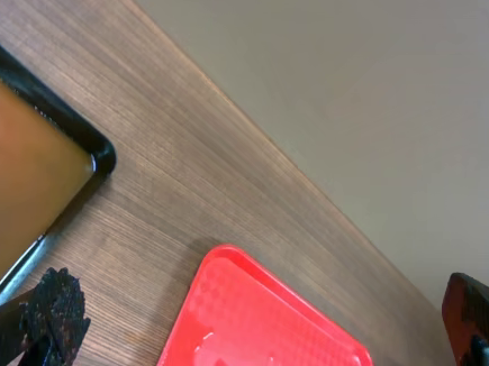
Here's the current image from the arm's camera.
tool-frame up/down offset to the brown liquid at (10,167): down: 7.1 cm
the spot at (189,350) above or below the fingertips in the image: below
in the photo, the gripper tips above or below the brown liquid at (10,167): below
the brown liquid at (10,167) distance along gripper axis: 21.6 cm
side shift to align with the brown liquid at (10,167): left: 22.3 cm
